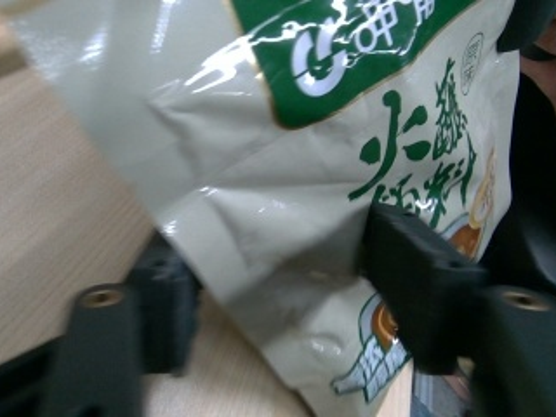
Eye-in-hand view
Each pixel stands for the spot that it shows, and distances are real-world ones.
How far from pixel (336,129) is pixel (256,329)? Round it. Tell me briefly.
Somewhere around 5 cm.
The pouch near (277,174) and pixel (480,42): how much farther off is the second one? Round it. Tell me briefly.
Pixel (480,42) is farther by 2 cm.
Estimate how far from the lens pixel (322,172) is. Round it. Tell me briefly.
Around 8 cm.
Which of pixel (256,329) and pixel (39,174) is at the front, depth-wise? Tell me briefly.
Pixel (256,329), it seems.
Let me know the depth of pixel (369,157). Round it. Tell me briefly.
9 cm or so.
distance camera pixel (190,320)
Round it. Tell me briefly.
Roughly 8 cm.
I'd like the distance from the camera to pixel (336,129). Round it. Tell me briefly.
Roughly 8 cm from the viewpoint.
